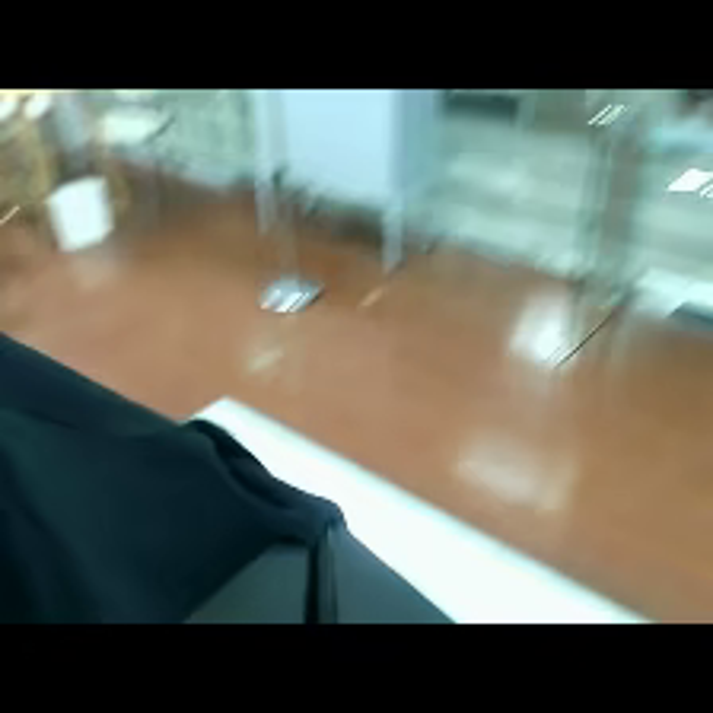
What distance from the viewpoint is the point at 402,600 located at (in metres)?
0.141

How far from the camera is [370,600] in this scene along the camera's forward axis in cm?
14.1
